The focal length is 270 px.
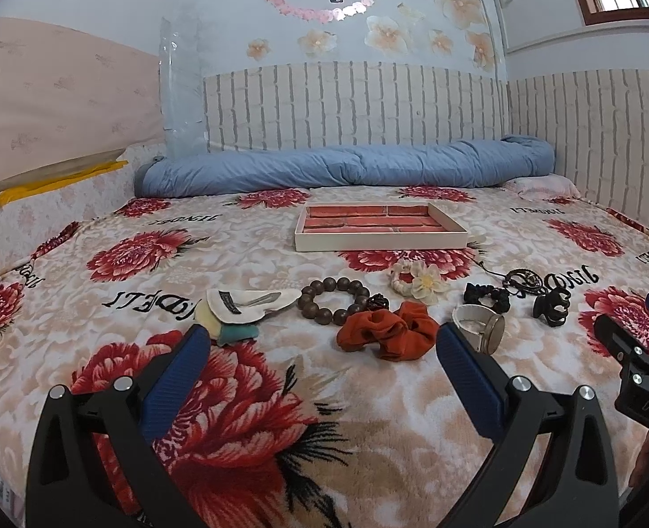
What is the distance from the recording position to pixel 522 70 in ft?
3.187

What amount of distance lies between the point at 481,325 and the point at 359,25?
156.3 centimetres

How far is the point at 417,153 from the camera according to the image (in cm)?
105.6

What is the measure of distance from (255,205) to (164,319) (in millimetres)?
579

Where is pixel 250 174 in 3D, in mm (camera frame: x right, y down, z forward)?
(-288, -345, 1003)

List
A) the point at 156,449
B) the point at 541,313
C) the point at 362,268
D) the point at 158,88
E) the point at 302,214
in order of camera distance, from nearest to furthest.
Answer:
the point at 156,449 < the point at 541,313 < the point at 362,268 < the point at 302,214 < the point at 158,88

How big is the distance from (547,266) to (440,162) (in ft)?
2.470

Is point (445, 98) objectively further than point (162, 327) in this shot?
Yes

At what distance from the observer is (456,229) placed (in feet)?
1.727

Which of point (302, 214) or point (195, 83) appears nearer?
point (302, 214)

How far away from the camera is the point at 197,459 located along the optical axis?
0.143 meters

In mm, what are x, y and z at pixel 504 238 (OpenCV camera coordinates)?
(402, -53, 518)

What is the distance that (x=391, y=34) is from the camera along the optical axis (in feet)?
3.537

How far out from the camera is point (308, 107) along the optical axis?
1276 millimetres

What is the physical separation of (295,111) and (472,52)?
115.8 centimetres

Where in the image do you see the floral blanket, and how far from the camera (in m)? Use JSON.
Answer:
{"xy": [242, 415], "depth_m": 0.187}

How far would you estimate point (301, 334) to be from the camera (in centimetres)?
29.2

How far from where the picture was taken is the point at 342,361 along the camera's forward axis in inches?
9.85
